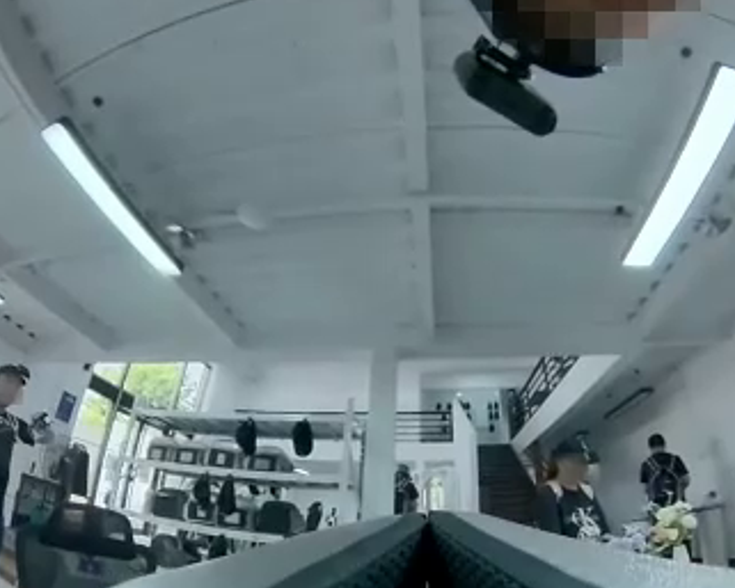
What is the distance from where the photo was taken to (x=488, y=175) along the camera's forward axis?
1919 mm

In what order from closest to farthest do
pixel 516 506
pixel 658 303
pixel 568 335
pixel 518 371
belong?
pixel 658 303
pixel 568 335
pixel 516 506
pixel 518 371

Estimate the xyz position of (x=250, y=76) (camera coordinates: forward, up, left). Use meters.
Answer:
(1.634, 1.086, 0.603)

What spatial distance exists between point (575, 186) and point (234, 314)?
10.285 feet

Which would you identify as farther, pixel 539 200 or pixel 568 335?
pixel 568 335

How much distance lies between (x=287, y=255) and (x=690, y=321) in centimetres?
397.5

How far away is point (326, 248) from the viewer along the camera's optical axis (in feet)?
8.510

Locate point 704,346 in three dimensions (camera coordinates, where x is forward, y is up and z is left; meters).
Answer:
(3.011, -0.526, -4.049)

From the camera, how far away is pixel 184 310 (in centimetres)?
341.0

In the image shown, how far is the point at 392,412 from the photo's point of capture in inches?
115.05

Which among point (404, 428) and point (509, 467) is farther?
point (404, 428)

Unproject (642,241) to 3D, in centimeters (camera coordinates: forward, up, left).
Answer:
(162.7, 35.2, -154.9)

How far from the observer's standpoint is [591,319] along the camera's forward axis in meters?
2.920

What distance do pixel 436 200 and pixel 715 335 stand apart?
3688 millimetres

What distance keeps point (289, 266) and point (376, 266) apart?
69.0cm

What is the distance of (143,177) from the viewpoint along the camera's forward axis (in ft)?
7.082

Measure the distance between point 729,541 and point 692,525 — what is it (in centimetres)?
351.1

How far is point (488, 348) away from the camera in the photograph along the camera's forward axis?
10.198 ft

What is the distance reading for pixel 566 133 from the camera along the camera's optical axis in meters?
1.618

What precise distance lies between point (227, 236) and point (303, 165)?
0.912 m

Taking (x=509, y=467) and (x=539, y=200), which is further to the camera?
(x=509, y=467)

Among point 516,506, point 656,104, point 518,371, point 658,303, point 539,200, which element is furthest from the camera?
point 518,371

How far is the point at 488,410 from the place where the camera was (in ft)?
22.372
